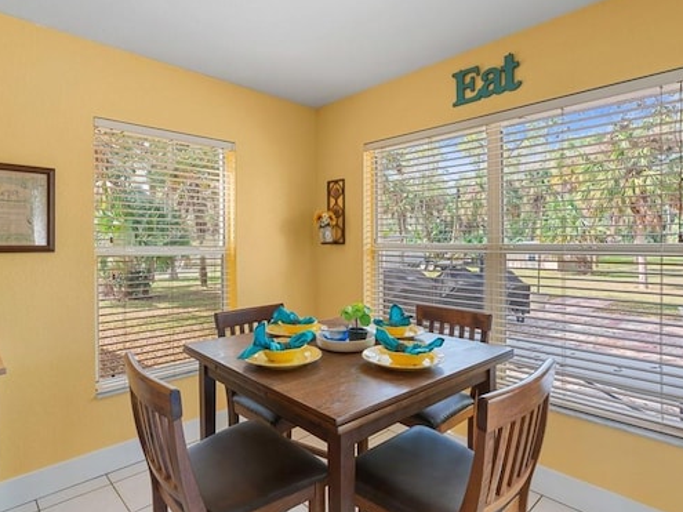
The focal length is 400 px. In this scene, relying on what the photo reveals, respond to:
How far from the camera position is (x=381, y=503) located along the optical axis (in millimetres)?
1268

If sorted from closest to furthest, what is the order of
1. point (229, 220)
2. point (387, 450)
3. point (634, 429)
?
point (387, 450), point (634, 429), point (229, 220)

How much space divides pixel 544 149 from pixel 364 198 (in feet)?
4.15

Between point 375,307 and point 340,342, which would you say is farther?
point 375,307

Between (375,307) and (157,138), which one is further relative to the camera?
(375,307)

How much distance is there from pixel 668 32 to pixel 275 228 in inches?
98.6

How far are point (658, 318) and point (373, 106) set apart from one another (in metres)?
2.14

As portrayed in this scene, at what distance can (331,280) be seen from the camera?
10.9ft

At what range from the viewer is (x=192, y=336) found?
108 inches

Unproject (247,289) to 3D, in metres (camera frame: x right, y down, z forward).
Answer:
(-0.71, 0.25, 2.96)

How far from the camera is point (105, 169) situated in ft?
7.49

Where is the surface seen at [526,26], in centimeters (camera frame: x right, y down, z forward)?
(99, -124, 217)

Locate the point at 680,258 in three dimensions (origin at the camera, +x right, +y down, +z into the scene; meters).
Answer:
(1.50, 0.01, 1.84)

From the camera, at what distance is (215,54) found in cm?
238

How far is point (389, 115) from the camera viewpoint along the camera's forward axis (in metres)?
2.86

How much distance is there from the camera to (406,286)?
2888mm

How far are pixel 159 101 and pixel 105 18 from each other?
1.80 ft

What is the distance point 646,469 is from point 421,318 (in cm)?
120

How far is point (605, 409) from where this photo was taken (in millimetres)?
2039

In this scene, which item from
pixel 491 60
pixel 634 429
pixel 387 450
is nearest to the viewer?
pixel 387 450

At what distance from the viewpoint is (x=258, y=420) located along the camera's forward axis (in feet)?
6.05

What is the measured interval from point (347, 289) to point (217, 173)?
4.36 feet

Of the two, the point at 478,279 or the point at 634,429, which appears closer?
the point at 634,429
